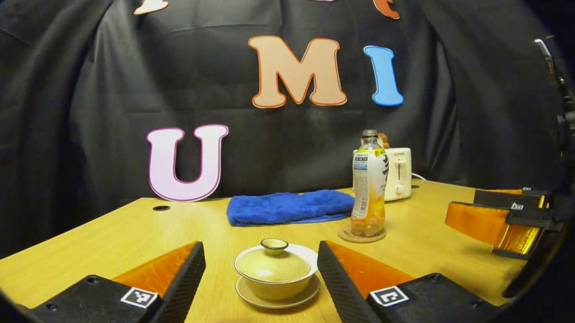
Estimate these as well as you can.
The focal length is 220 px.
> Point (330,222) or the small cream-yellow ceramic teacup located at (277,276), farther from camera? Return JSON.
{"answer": "point (330,222)"}
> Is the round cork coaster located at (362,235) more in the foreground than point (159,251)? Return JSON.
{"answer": false}
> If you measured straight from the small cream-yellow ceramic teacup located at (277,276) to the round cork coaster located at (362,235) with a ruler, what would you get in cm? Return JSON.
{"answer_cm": 24.0}
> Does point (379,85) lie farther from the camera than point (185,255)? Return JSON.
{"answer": true}
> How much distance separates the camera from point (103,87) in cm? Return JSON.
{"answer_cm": 58.7}
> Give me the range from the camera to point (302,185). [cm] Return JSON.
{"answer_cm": 83.2}
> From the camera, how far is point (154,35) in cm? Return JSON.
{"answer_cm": 64.7}
